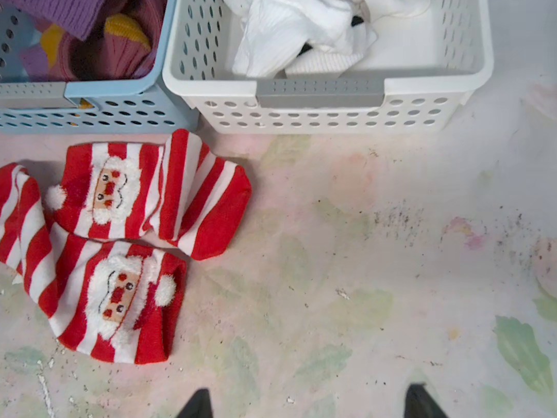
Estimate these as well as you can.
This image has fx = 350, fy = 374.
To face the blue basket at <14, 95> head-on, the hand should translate twenty centimetres left and four centimetres up.
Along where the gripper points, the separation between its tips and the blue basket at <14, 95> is eighteen centimetres.
